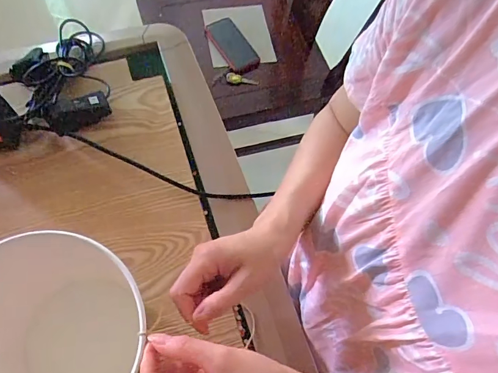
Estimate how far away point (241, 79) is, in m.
0.944
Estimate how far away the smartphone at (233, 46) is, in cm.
94.3
